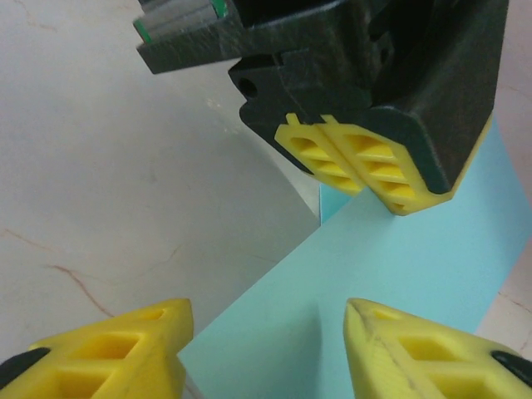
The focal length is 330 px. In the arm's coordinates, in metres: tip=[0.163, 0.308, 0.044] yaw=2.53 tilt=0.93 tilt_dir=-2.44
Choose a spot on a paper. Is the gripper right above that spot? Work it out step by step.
Paper: pixel (436, 263)
Spot straight below the gripper: (240, 322)
Error right in the image ≈ 0.084 m
Error up in the image ≈ 0.025 m
Image right, in the arm's axes = (cos(yaw), sin(yaw)) = (cos(2.53), sin(2.53)) = (-0.819, 0.574)
Image up, in the arm's axes = (-sin(yaw), cos(yaw)) = (-0.574, -0.819)
Move = error right * image right + error up * image up = 0.084 * (-0.819, 0.574) + 0.025 * (-0.574, -0.819) = (-0.083, 0.028) m
New position = tip + move = (0.163, 0.308) + (-0.083, 0.028) = (0.080, 0.336) m
Distance to move = sqrt((-0.083)^2 + 0.028^2) = 0.088 m
Lined up (within 0.02 m)? 0.088 >= 0.02, so no
